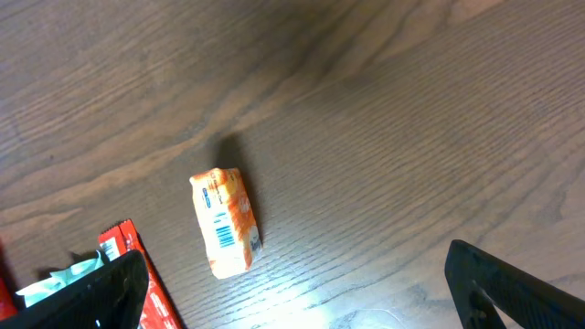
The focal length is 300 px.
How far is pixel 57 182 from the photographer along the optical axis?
272 millimetres

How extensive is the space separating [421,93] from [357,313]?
0.19 m

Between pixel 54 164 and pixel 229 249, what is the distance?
0.652ft

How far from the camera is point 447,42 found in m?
0.24

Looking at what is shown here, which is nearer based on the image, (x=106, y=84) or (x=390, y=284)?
(x=390, y=284)

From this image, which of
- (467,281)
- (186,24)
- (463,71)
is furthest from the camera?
(186,24)

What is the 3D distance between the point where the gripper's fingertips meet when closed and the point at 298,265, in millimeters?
165

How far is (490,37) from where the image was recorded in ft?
0.79

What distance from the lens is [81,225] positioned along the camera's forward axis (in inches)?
10.57

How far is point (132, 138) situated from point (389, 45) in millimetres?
239

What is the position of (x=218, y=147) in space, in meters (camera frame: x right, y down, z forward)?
(-0.062, -0.014, 0.259)

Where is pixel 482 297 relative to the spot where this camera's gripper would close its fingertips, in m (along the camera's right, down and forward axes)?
(0.052, 0.002, -0.015)

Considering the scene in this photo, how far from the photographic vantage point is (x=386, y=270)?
24.5 cm

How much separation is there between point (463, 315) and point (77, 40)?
0.35m

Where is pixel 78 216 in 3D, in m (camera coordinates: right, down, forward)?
(-0.194, 0.049, 0.269)

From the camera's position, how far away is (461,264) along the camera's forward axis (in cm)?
8.7

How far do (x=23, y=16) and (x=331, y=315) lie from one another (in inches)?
15.45

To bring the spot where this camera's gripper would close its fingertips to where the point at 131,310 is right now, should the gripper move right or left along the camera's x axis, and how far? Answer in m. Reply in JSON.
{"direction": "left", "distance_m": 0.046}

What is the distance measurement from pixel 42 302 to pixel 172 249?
20.8 centimetres

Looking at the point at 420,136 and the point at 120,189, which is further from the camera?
the point at 120,189

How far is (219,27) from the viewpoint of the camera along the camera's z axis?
0.858ft

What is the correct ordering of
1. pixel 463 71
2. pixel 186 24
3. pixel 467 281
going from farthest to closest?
pixel 186 24, pixel 463 71, pixel 467 281

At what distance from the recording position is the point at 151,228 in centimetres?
26.3

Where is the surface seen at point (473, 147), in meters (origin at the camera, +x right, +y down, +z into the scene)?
(0.150, -0.013, 0.241)

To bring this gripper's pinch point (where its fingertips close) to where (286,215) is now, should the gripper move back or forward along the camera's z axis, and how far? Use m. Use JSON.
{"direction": "forward", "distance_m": 0.158}

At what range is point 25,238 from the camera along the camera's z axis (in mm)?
273
